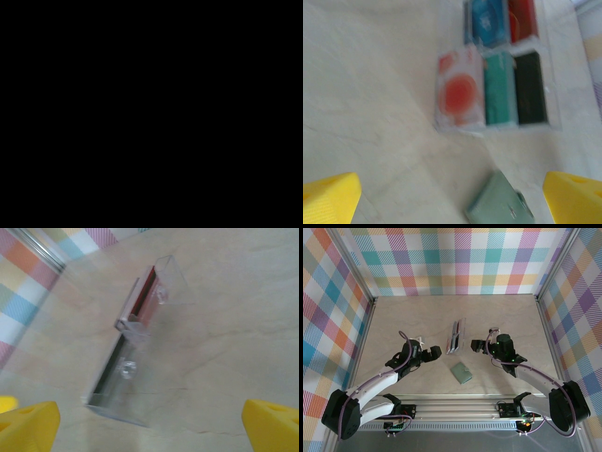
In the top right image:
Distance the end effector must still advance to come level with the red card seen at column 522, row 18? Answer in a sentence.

For the fingertips to be even with the red card seen at column 522, row 18, the arm must advance 0.174m.

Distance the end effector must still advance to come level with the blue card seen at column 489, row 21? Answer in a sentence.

For the fingertips to be even with the blue card seen at column 489, row 21, the arm must advance 0.181m.

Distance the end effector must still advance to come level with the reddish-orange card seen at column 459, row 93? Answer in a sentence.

For the fingertips to be even with the reddish-orange card seen at column 459, row 93, the arm must advance 0.128m.

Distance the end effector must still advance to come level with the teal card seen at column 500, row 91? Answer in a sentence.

For the fingertips to be even with the teal card seen at column 500, row 91, the arm must advance 0.119m.

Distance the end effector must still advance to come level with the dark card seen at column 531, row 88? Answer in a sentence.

For the fingertips to be even with the dark card seen at column 531, row 88, the arm must advance 0.120m.

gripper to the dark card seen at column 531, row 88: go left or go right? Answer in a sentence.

In the photo, the dark card seen at column 531, row 88 is found to the right of the gripper.

